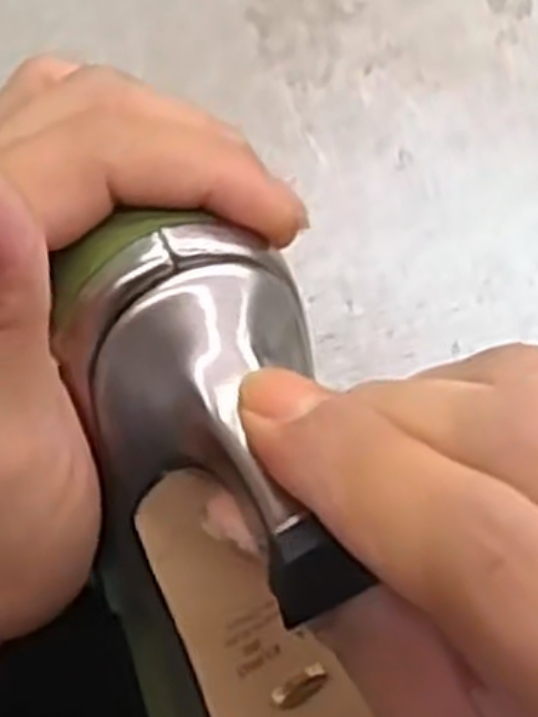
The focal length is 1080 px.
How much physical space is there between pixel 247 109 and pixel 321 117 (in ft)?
0.08

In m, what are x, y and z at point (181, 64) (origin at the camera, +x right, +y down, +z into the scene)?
(-0.030, -0.101, 0.362)

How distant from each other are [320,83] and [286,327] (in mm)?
167

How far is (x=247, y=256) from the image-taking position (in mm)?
220

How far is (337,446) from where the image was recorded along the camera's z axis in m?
0.18

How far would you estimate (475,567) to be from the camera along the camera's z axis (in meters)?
0.16

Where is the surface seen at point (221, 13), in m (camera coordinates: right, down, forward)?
(-0.016, -0.120, 0.367)

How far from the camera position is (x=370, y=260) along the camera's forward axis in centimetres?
35.5

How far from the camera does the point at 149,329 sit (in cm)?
20.5

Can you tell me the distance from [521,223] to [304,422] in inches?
7.94

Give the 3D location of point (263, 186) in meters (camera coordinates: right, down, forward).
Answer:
(-0.001, -0.035, 0.215)

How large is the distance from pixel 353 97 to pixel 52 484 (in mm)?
210

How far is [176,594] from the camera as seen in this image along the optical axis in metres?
0.23

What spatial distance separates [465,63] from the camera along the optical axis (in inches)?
14.58

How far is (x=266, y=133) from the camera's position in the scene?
361mm

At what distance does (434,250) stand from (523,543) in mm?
207

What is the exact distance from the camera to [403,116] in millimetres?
365
